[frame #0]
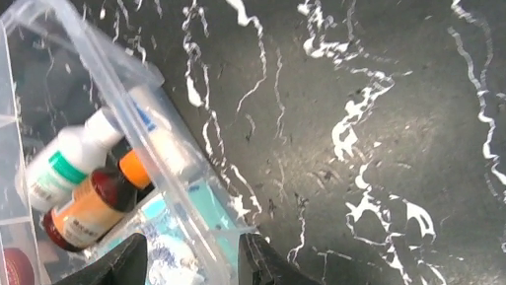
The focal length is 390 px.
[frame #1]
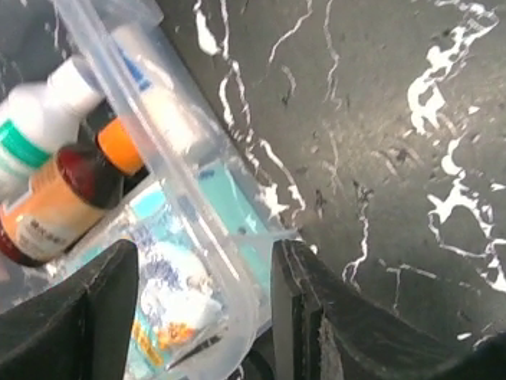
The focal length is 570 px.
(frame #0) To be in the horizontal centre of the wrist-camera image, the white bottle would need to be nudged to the right.
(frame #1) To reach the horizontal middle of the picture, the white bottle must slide right.
